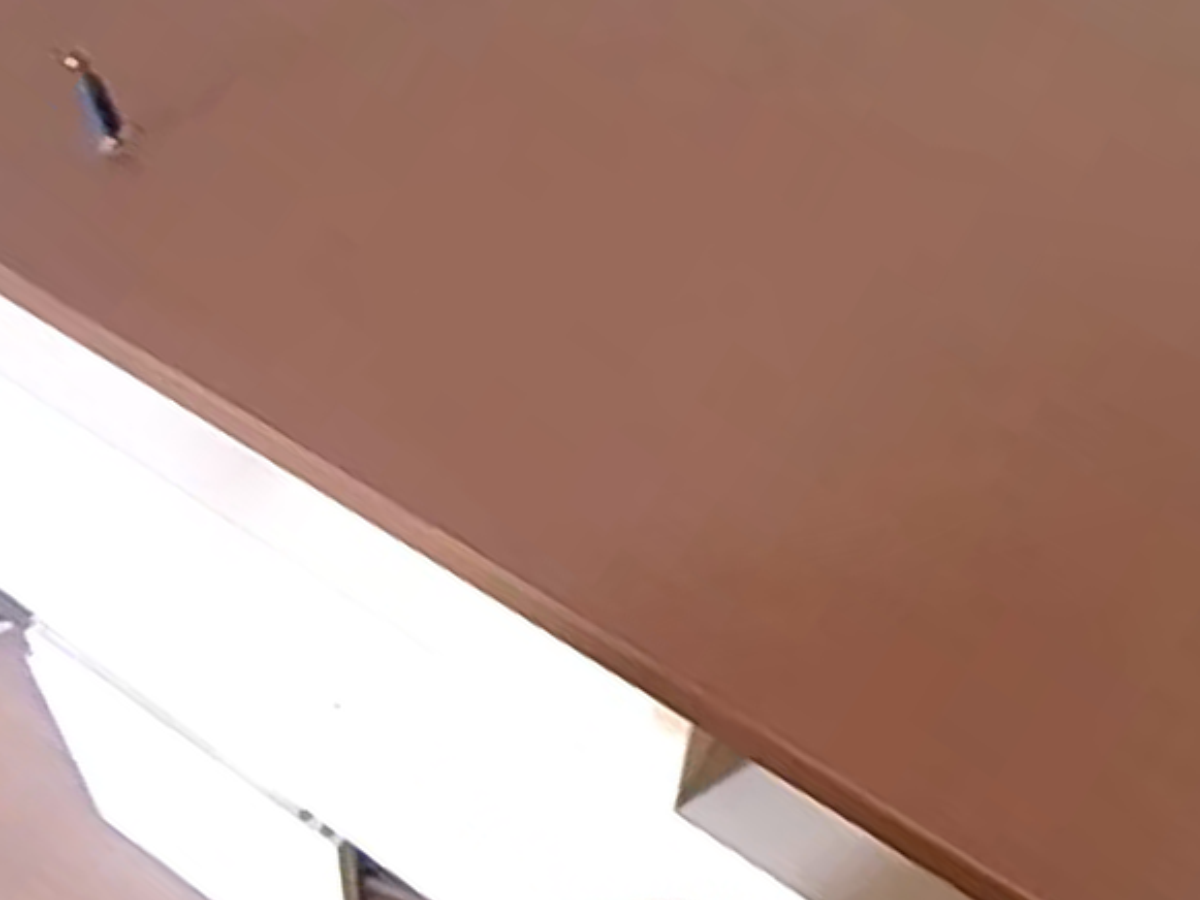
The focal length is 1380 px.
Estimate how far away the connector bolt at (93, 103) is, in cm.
36.9
